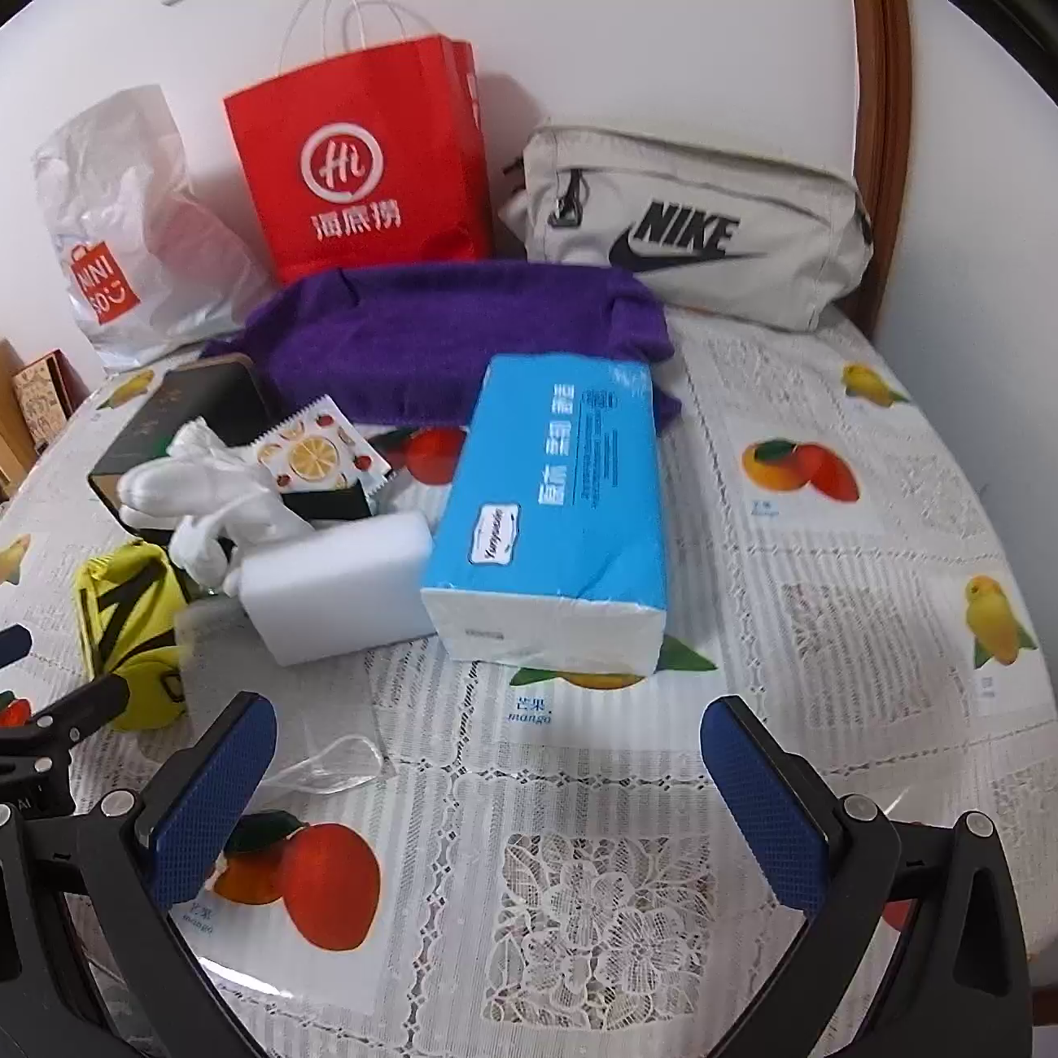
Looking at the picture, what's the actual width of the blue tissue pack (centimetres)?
I'd put it at 8.2 centimeters.

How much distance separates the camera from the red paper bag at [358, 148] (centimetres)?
33.9 centimeters.

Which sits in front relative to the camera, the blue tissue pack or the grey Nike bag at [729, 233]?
The blue tissue pack is in front.

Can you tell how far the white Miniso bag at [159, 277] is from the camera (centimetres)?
About 37.0 centimeters.

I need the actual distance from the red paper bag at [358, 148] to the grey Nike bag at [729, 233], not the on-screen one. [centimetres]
Roughly 34.3 centimeters in a straight line.

